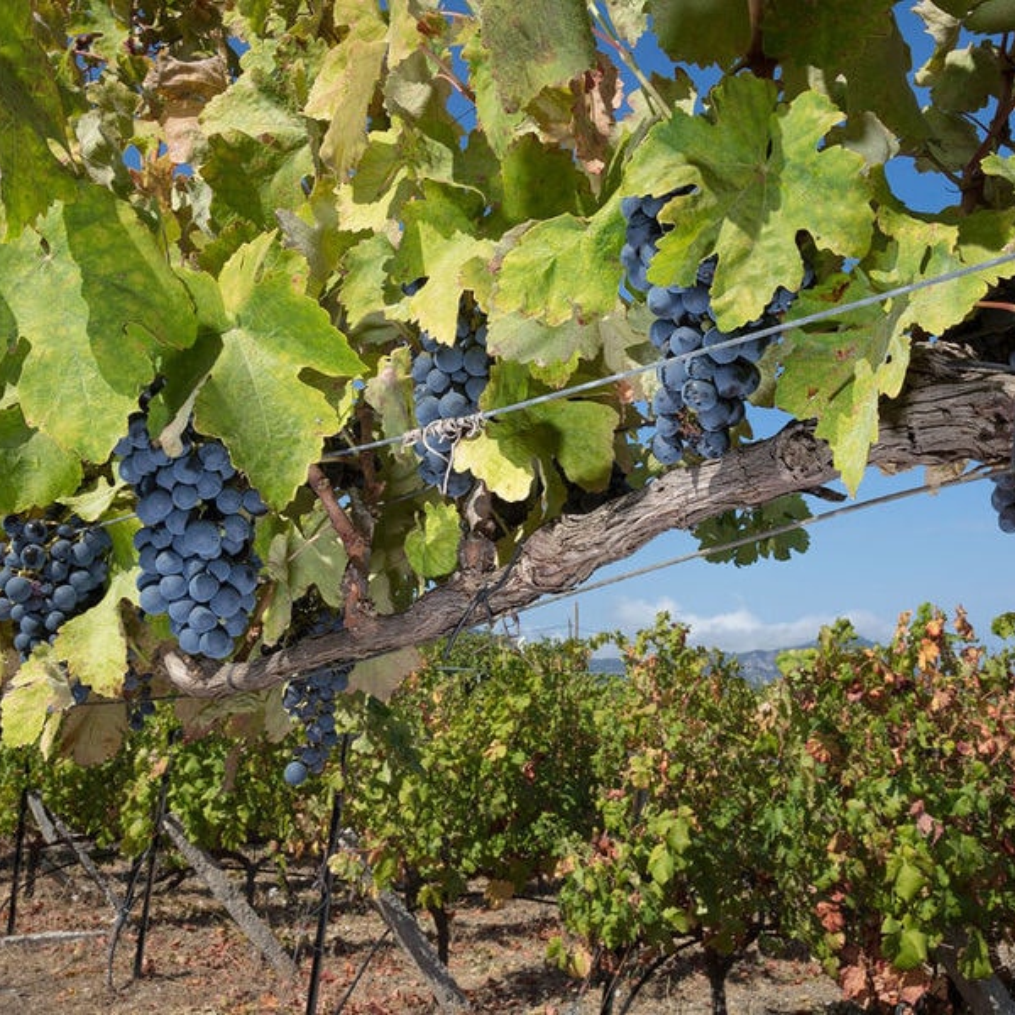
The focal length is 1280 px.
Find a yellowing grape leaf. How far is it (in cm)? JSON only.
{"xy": [61, 344], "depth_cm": 70.8}
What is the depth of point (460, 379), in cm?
81.0
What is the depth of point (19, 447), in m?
0.78
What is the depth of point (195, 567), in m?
0.86
